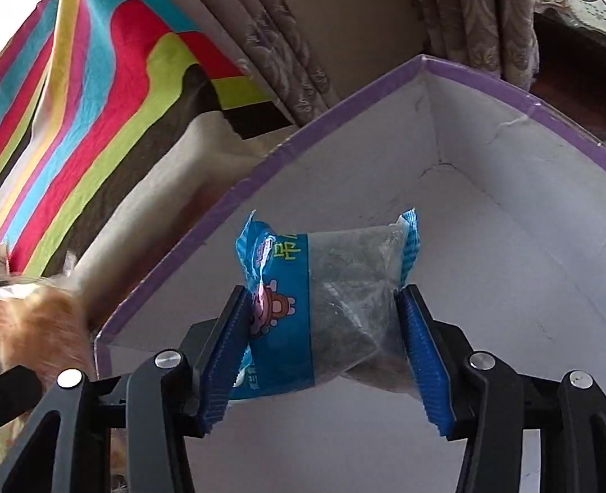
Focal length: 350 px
### is the camera less than 0.4 m away from the spot at 436,243
A. Yes
B. No
A.

### is the camera less than 0.1 m away from the spot at 135,143
A. Yes
B. No
B.

### is the camera less than 0.31 m away from the spot at 529,310
A. Yes
B. No
A.

### is the camera less than 0.2 m away from the spot at 602,133
A. Yes
B. No
B.

### is the camera less than 0.5 m away from the spot at 347,446
A. No
B. Yes
B.

### is the camera less than 0.46 m away from the spot at 176,68
A. No
B. Yes
B.

